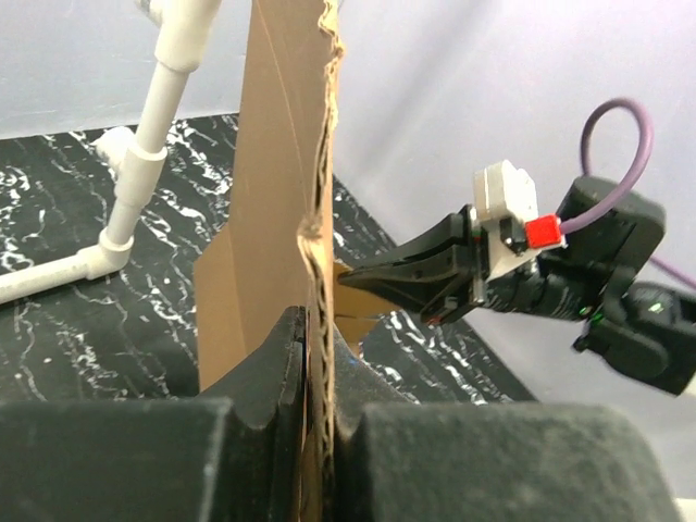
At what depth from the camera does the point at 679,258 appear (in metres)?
0.632

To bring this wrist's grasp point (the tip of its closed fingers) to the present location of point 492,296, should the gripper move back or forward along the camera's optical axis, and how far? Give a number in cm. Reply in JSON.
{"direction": "forward", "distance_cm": 23.7}

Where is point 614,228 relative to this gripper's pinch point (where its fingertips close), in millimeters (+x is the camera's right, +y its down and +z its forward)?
(202, -42, 198)

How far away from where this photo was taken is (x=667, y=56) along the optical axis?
578 millimetres

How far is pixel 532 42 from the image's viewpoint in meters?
0.652

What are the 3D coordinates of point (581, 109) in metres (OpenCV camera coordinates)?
(0.308, -0.201, 0.643)

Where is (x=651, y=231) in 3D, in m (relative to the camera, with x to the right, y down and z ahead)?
(0.214, -0.021, 0.345)

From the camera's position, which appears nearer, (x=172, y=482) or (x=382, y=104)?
(x=172, y=482)

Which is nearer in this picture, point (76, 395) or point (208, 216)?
point (76, 395)

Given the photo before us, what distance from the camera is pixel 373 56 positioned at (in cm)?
78.8

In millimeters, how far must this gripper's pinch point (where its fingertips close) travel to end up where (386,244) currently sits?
672

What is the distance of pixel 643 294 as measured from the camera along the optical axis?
38.3cm

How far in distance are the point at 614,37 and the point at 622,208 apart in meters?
0.381

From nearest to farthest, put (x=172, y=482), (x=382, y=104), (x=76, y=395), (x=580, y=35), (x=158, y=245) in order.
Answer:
(x=172, y=482) → (x=76, y=395) → (x=158, y=245) → (x=580, y=35) → (x=382, y=104)

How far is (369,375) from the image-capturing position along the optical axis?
92 mm

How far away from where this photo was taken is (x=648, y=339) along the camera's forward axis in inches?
14.28

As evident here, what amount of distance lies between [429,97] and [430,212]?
0.613 feet

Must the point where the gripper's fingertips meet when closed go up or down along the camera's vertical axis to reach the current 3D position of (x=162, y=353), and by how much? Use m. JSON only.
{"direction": "down", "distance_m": 0.078}

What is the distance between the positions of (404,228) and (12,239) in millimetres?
593

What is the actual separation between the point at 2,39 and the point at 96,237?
0.735ft

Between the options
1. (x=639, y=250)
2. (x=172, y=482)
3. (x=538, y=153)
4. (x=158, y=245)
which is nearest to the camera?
(x=172, y=482)

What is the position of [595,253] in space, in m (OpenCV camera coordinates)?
(0.184, -0.005, 0.363)

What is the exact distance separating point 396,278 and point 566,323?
18.49 inches

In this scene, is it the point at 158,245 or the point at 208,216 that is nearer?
the point at 158,245

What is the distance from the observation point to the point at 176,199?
0.623 meters

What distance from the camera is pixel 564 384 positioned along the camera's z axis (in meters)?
0.779

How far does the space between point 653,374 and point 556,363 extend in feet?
1.413
